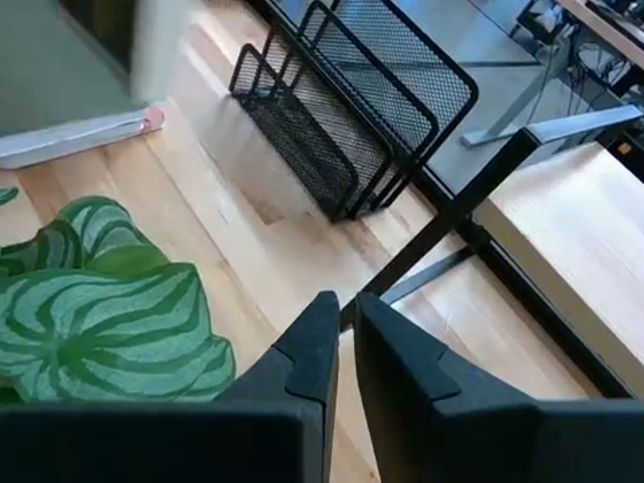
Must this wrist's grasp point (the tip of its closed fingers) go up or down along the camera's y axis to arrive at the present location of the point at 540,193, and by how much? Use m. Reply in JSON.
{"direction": "up", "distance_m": 0.044}

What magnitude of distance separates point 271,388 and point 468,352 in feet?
1.055

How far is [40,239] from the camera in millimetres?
141

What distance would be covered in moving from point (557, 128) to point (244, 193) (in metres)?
0.225

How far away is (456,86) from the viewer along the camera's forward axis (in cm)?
33.8

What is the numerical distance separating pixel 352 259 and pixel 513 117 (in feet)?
9.719

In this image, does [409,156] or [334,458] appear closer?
[334,458]

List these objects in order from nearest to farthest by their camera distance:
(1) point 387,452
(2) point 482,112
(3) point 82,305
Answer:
1. (1) point 387,452
2. (3) point 82,305
3. (2) point 482,112

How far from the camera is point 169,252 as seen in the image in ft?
0.934

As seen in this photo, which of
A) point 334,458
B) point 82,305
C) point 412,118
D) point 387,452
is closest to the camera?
point 387,452

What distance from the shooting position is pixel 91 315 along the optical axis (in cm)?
10.7

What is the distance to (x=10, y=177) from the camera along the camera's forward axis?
0.265 meters

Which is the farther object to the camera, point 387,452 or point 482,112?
point 482,112

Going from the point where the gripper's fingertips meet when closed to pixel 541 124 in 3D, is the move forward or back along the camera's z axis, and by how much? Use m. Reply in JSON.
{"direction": "forward", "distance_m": 0.088}

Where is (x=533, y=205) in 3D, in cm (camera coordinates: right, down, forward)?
(10.6, -1.8, 22.1)

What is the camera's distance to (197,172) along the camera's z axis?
0.340 meters

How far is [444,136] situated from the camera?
0.350m

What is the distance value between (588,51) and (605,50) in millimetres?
89

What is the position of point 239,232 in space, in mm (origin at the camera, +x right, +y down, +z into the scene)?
(-61, -6, 321)

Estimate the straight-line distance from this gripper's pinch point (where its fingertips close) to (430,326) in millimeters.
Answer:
256

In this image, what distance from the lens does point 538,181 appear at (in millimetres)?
241

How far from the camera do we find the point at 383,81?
36.3cm

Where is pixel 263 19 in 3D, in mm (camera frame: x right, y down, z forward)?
(-74, -283, 551)

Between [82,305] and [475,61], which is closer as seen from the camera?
[82,305]

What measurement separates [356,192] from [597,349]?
217 mm

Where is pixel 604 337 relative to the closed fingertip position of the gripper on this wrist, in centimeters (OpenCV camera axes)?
(11.0, 2.2, 7.5)

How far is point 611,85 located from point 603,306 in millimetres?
2810
